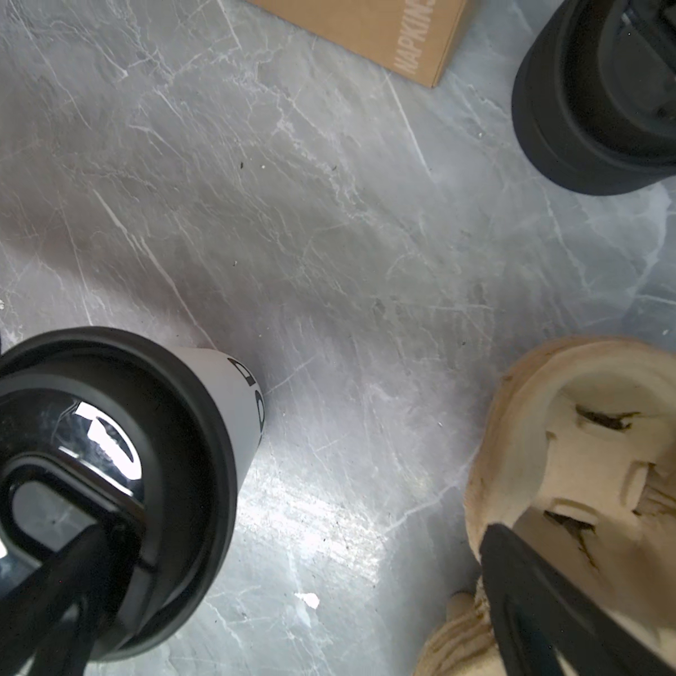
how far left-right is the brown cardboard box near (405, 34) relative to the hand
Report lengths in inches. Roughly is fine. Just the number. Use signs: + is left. -2
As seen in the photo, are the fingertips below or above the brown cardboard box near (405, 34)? below
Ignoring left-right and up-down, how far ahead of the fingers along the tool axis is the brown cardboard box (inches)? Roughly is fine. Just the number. 6
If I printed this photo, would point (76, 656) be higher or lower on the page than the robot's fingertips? lower
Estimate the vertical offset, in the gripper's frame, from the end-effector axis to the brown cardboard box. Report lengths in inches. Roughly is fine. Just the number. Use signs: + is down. -5
